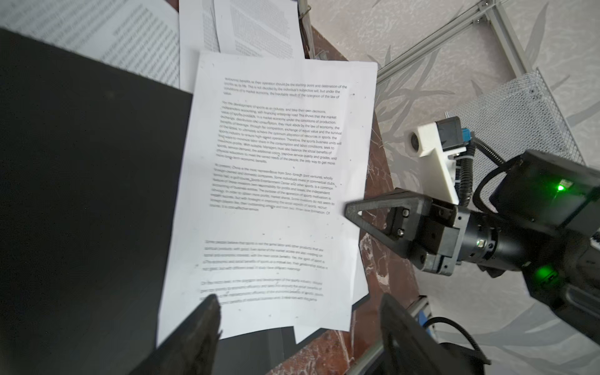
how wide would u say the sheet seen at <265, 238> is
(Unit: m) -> 0.178 m
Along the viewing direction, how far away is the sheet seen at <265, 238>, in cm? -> 23.5 cm
